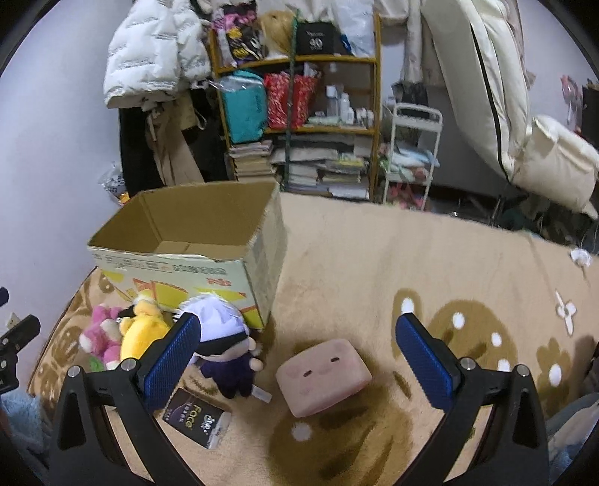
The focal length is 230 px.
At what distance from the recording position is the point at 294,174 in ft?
3.456

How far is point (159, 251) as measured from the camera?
360 mm

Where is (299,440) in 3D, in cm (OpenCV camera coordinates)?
(0.1, 18.5, 16.3)

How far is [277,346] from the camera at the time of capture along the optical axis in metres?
0.239

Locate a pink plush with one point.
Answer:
[99, 336]

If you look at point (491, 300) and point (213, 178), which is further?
point (213, 178)

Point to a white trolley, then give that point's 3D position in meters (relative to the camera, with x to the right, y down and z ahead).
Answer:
(410,157), at (0.438, -0.355, 0.783)

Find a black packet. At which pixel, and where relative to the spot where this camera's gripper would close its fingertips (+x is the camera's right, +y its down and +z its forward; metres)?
(198, 416), offset (-0.096, 0.124, 0.031)

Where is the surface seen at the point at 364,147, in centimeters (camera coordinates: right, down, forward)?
(30.5, -46.5, 96.3)

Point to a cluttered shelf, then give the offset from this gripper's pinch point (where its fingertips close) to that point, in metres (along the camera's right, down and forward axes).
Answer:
(299, 111), offset (0.004, -0.603, 0.714)

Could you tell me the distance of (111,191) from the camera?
0.813 metres

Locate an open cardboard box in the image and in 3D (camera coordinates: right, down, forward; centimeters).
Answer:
(187, 232), at (-18.7, -2.6, 35.5)

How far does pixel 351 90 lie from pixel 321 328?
1.109 m

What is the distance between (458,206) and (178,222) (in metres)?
1.400

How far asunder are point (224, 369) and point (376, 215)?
35.6 centimetres

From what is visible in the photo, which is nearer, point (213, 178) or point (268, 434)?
point (268, 434)

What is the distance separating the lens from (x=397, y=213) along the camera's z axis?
419 millimetres

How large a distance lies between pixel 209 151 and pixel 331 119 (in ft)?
2.064

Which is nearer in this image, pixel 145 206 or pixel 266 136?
pixel 145 206

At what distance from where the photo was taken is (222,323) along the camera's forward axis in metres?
0.186

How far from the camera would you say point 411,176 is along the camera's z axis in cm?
77.0

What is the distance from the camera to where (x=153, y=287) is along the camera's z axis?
23.2 centimetres

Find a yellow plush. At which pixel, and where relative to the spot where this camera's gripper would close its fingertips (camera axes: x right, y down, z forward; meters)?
(144, 329), offset (-0.151, 0.043, 0.049)
